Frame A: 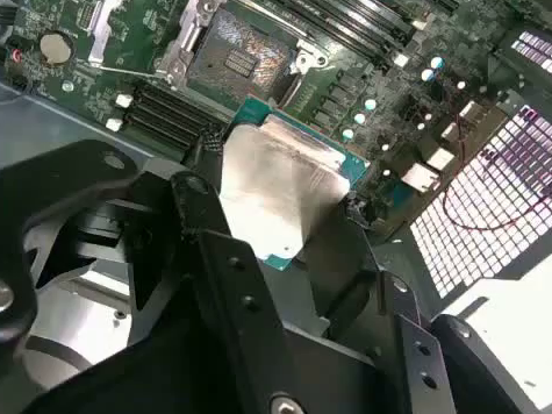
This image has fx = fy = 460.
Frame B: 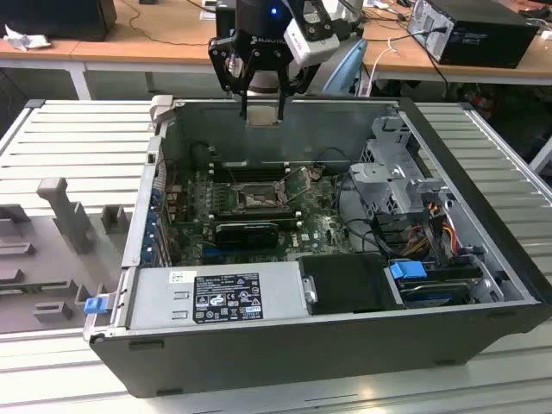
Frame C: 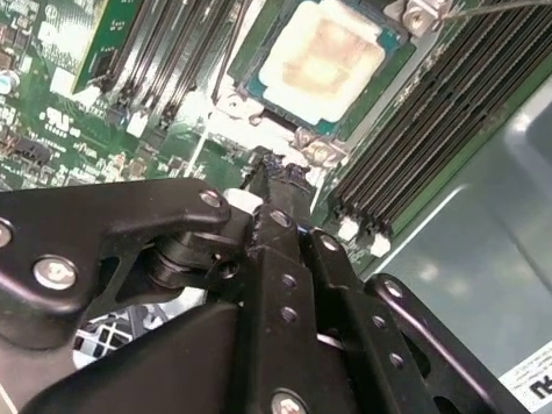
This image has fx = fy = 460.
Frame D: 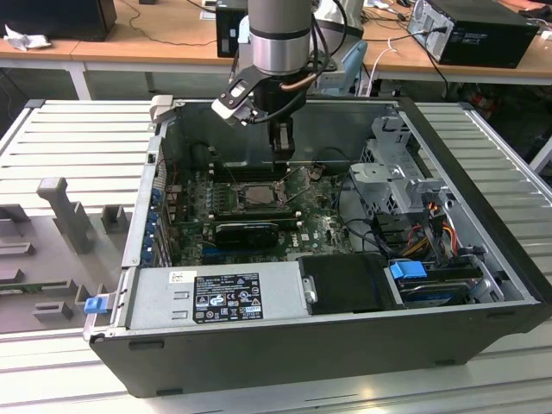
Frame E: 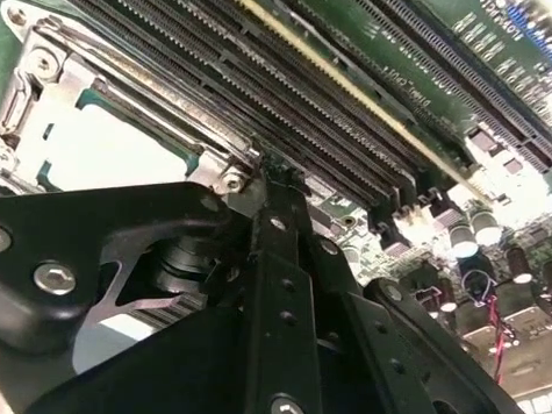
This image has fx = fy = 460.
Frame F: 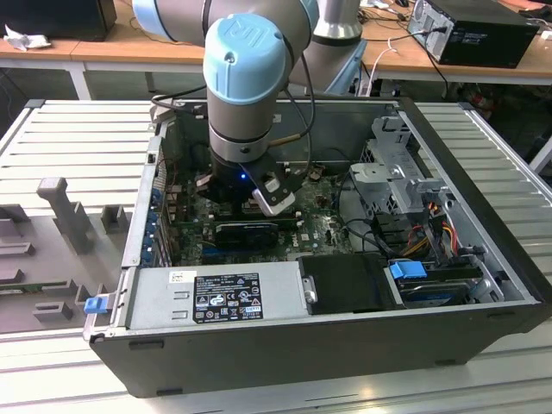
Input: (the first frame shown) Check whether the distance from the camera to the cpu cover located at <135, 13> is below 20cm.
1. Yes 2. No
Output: 2.
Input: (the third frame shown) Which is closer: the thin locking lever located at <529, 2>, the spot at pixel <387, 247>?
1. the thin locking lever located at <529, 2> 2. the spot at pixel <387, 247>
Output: 1.
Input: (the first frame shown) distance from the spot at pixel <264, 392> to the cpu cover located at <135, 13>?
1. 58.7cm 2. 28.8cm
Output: 2.
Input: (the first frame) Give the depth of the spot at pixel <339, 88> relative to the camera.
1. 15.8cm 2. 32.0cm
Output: 2.
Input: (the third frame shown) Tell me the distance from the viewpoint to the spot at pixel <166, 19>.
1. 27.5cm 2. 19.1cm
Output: 2.
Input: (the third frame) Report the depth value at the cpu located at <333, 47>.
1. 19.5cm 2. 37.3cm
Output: 1.
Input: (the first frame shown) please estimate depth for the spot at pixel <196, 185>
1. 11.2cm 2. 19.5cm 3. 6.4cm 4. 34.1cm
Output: 1.
